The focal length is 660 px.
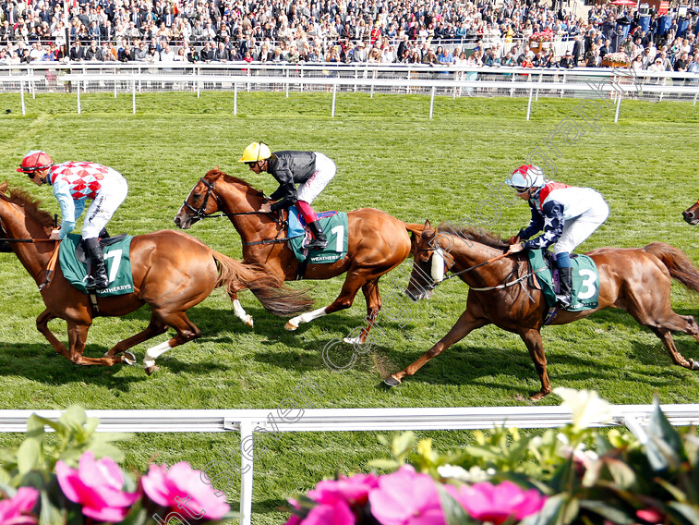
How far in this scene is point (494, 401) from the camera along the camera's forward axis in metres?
4.50

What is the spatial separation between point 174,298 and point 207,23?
637 inches

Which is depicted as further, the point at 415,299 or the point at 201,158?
the point at 201,158

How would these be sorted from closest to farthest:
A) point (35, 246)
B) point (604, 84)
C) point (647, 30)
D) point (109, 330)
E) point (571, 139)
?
point (35, 246) → point (109, 330) → point (571, 139) → point (604, 84) → point (647, 30)

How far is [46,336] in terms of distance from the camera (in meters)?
4.72

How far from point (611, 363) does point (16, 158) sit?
8.80 meters

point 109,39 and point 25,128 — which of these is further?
point 109,39

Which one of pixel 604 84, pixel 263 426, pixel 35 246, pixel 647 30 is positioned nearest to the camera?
pixel 263 426

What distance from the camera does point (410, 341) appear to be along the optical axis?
5.52 meters

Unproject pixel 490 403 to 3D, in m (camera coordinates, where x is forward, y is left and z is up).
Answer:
(4.46, -0.96, -0.95)

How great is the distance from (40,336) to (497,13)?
67.3 feet

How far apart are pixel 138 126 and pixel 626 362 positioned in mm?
9751

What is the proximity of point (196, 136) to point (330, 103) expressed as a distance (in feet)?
13.4

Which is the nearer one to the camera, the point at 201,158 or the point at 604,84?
the point at 201,158

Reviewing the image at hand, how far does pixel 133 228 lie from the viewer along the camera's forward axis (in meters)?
7.50

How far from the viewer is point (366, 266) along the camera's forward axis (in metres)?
5.38

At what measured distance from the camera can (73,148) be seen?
33.7ft

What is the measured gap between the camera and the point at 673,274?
15.9 ft

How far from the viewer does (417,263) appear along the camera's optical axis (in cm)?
464

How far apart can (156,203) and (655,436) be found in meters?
8.01

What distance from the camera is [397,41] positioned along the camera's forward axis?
62.4 feet

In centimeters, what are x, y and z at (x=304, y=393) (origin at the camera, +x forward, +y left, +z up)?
(457, 32, -91)

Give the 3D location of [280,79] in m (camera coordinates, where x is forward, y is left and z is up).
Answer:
(13.58, 1.44, 3.78)
